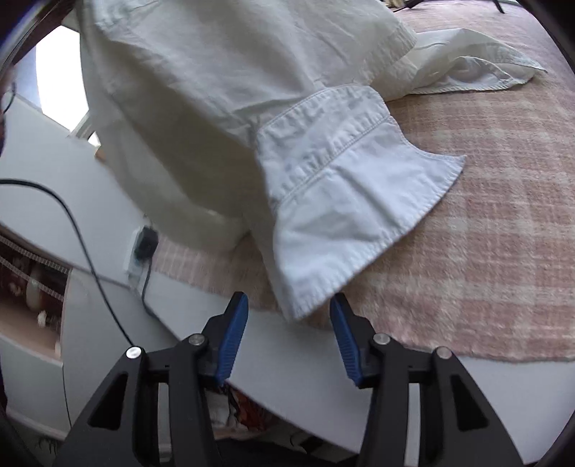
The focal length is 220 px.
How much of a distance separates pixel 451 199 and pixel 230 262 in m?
0.23

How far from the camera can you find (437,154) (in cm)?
13.5

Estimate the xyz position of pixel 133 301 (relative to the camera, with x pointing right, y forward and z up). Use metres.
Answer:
(-0.413, 0.473, -0.166)

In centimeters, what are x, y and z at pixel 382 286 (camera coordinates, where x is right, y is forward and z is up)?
(6.4, 13.6, -3.2)

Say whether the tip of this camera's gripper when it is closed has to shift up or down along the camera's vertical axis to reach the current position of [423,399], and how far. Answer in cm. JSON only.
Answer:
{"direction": "down", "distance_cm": 2.0}

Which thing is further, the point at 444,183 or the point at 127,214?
the point at 127,214

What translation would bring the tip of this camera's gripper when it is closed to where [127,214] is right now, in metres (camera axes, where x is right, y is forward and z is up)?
(-0.430, 0.347, 0.103)

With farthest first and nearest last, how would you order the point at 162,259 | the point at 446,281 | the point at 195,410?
the point at 162,259, the point at 446,281, the point at 195,410

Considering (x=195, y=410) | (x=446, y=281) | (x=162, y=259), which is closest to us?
(x=195, y=410)

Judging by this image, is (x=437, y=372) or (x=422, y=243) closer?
(x=437, y=372)

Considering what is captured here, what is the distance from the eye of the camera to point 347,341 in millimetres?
78

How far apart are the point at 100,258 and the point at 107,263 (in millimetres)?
25

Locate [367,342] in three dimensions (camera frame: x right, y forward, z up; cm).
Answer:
(3.0, 7.3, -3.9)

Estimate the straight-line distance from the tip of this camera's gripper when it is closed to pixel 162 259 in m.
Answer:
0.39

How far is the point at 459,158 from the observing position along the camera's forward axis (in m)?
0.12

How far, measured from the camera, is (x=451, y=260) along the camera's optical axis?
11.0 cm

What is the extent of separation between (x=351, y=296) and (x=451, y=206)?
9.7cm

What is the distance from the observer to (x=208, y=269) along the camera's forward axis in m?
0.28

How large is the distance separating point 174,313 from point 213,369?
11.83 inches

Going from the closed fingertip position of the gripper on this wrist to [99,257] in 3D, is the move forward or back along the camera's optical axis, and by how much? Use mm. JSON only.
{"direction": "forward", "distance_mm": 272}

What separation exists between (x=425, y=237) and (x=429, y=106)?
137mm

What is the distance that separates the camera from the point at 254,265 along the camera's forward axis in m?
0.23

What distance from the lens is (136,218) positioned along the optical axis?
498 mm

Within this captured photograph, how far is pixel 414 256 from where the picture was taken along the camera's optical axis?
12.8cm

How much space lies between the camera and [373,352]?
6.8cm

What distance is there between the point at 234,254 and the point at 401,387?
23.0 cm

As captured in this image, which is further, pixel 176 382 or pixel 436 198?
pixel 436 198
